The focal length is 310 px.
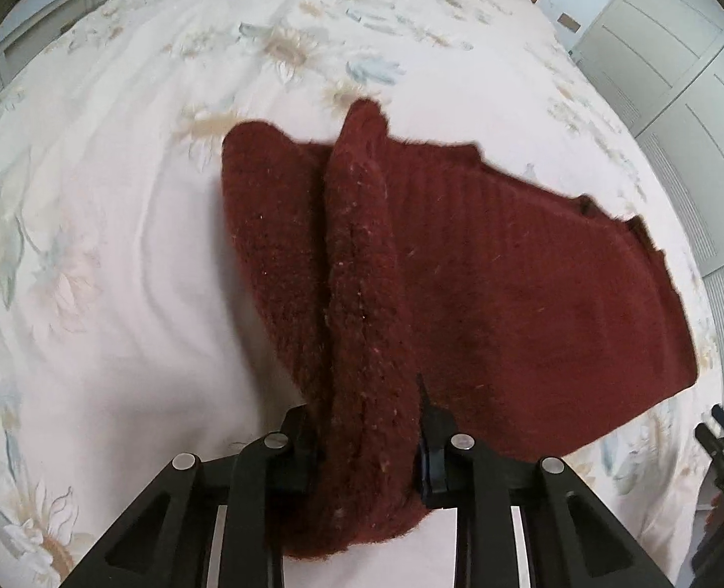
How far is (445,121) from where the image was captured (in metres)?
0.26

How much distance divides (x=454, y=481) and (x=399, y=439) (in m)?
0.02

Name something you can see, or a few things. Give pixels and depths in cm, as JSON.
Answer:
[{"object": "flowered bedspread", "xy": [113, 214], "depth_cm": 15.5}, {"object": "dark red knitted garment", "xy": [516, 290], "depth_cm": 18.7}]

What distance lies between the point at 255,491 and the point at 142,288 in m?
0.15

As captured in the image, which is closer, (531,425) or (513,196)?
(531,425)

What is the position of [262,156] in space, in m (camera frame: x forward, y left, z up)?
(0.157, 0.057, 0.078)

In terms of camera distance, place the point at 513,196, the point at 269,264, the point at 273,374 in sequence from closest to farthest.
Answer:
the point at 269,264, the point at 273,374, the point at 513,196

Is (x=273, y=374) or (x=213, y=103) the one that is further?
(x=213, y=103)

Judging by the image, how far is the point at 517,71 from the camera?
1.310 feet

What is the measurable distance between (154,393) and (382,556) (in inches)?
6.44

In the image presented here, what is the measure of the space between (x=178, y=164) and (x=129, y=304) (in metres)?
0.10

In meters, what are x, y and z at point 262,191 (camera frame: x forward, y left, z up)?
(0.147, 0.052, 0.053)

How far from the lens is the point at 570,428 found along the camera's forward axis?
0.16 meters

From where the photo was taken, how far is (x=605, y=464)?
0.19 metres

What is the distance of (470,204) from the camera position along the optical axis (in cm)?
20.2

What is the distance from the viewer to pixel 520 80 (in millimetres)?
382

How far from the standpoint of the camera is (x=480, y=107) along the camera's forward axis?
0.971 ft

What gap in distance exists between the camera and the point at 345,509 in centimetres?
6.8
